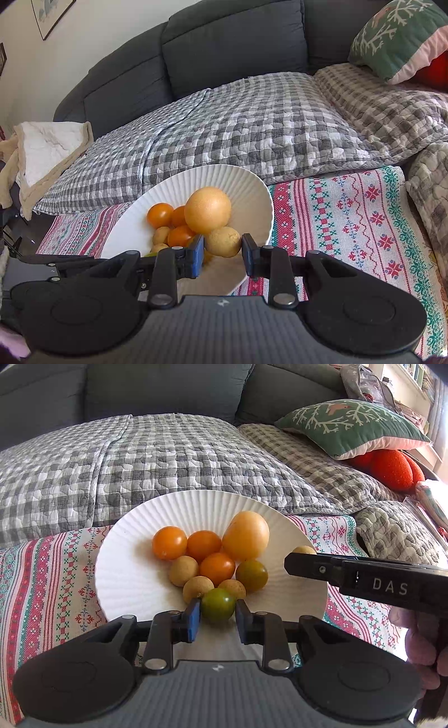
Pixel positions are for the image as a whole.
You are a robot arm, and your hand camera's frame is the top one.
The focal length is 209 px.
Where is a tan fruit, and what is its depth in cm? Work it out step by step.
Pixel: (223, 241)
Endpoints: (223, 227), (223, 257)
Size in pixels = 257 - 227 = 30 px
Real size ~ 2.1 cm
Depth = focal length * real size / size in pixels = 209 * 2.1 / 30 = 14.6 cm
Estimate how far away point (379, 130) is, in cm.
20.2
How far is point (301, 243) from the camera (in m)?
0.181
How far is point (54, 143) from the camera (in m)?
0.971
